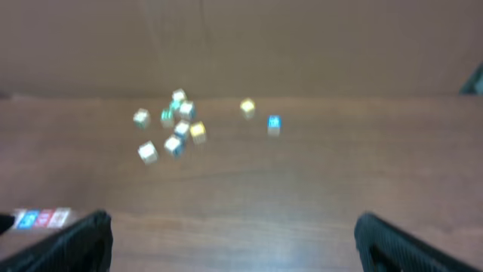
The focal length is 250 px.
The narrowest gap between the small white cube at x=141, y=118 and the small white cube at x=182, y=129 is 3.4 in.
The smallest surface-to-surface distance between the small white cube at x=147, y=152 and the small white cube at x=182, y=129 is 2.3 in.
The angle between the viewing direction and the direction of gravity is 42 degrees.
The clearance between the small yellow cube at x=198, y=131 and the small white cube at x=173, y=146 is 1.0 in.
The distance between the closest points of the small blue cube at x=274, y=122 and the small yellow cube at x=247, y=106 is 1.7 in.
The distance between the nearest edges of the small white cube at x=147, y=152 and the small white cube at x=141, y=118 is 2.4 in.
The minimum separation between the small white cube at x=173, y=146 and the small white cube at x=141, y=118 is 4.6 in.
